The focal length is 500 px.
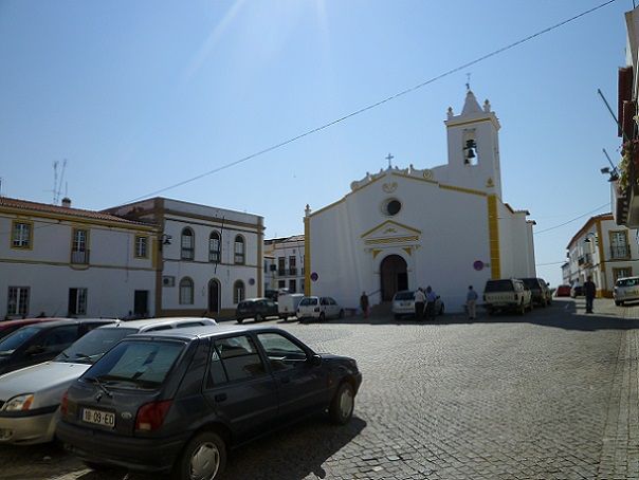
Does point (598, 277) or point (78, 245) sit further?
point (598, 277)

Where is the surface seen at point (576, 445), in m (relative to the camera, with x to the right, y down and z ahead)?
(2.80, 2.25, 5.43)

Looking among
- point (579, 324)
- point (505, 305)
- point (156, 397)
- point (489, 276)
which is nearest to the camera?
point (156, 397)

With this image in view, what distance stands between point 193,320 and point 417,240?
23.6 m

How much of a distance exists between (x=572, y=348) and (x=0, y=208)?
26.9 metres

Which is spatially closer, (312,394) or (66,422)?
(66,422)

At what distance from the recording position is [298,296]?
31.4 m

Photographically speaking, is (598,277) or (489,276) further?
(598,277)

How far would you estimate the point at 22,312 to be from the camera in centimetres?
2655

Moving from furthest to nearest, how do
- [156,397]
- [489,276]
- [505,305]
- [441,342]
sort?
[489,276] > [505,305] > [441,342] > [156,397]

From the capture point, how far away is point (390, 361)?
11.6 metres

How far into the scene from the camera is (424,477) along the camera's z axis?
15.6 ft

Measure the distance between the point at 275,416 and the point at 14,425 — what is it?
2984 millimetres

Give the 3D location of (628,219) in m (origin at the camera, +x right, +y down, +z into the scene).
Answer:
(9.16, -0.61, 14.73)

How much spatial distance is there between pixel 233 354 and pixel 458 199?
2712 centimetres

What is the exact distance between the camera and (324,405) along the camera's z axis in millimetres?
6316

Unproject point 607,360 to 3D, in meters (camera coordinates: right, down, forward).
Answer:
(6.04, 2.52, 10.43)

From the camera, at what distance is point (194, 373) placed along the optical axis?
15.6 feet

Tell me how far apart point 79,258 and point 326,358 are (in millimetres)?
26918

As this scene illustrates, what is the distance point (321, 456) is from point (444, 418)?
6.80 feet

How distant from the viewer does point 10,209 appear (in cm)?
2623

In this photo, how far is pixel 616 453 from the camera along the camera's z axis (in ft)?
16.8

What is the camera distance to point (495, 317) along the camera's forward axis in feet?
77.7
